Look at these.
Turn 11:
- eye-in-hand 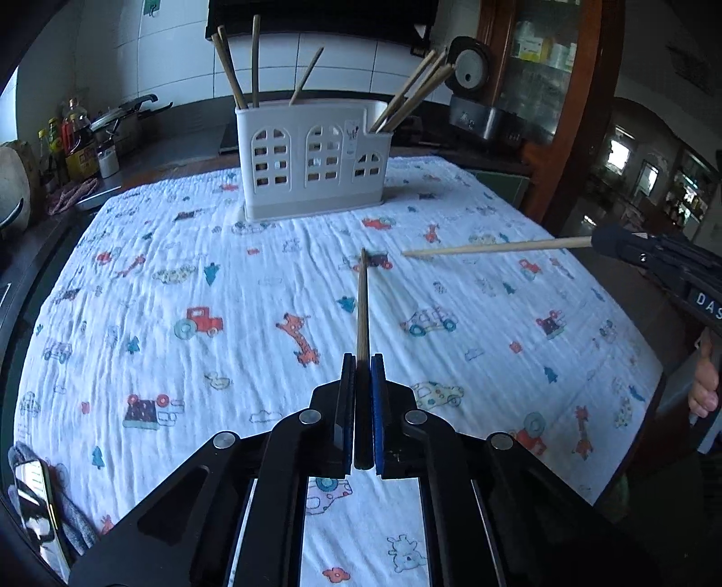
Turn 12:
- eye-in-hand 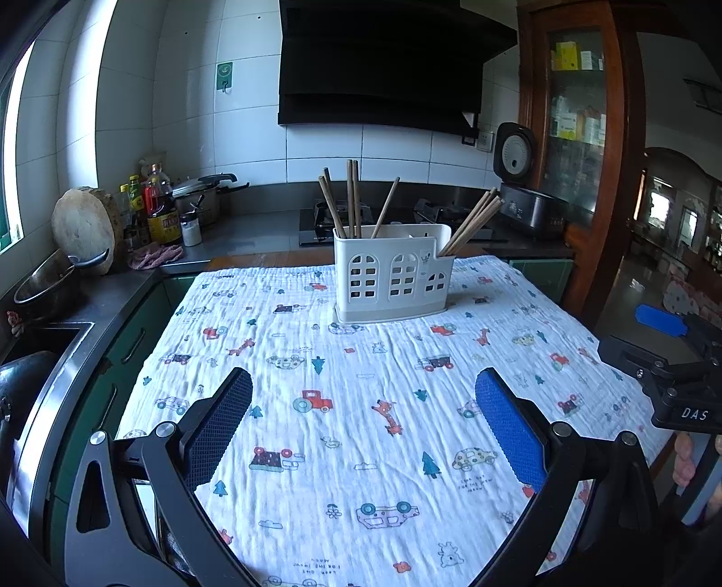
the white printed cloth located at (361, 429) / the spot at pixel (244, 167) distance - 116 cm.
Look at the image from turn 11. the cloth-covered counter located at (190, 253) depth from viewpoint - 27 cm.
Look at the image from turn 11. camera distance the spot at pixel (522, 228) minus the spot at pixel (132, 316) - 21 cm.
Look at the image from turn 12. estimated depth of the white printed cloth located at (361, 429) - 28 cm.
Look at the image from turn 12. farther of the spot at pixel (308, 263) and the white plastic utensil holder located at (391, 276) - The spot at pixel (308, 263).
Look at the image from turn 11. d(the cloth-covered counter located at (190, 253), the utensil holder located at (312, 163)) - 18 cm.
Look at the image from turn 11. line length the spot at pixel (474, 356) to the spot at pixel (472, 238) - 19 cm.
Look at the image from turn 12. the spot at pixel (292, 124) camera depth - 100 cm.
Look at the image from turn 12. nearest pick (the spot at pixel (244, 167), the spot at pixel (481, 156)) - The spot at pixel (244, 167).
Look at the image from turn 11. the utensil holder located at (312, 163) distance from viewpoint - 30 cm.
